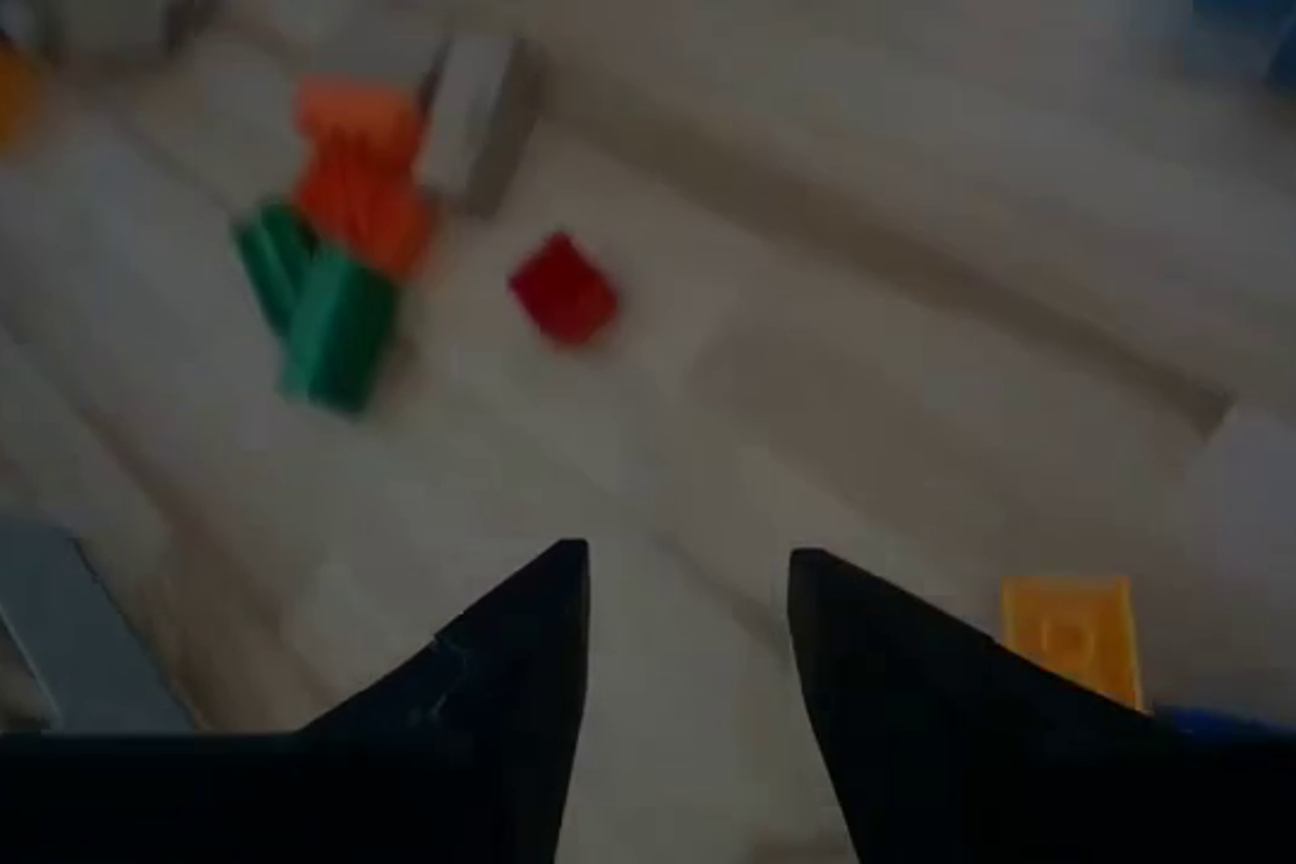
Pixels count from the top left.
Tell me the distance from the viewpoint to the small red brick. Reply in plain English.
Maybe 0.293m.
How wide must the gripper open to fit around the small red brick? Reply in plain English.
I'd estimate 0.038m.
